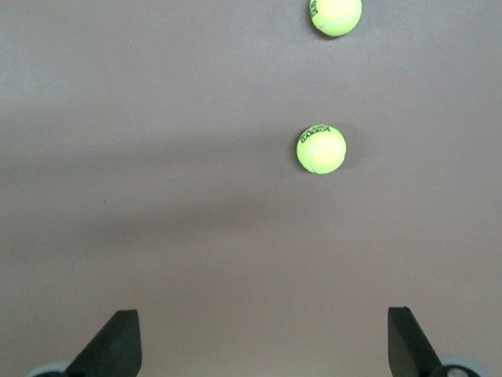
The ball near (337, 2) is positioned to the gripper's right.
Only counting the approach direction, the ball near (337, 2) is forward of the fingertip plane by 0.388 m.
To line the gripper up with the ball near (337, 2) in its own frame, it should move 0.070 m right and 0.215 m up.
